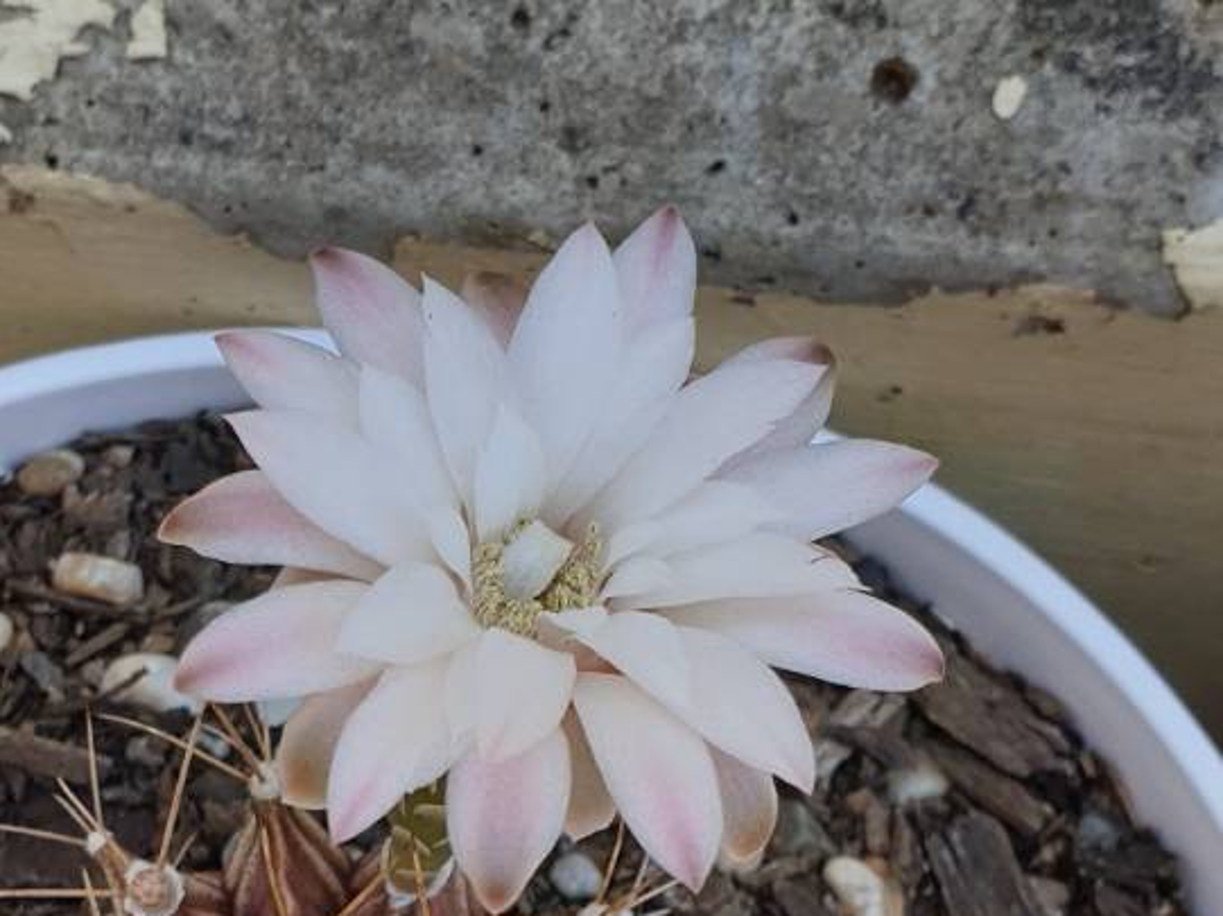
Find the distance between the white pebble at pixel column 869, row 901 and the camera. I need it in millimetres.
About 249 millimetres.
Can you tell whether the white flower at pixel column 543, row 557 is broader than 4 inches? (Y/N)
N.
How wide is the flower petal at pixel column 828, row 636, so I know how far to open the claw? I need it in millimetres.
About 6 millimetres.
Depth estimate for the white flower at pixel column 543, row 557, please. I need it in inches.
About 7.2 inches.
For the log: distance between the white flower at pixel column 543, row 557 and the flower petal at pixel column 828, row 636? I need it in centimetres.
About 1.9 centimetres.
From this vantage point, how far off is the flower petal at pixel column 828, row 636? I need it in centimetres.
About 18.4 centimetres.
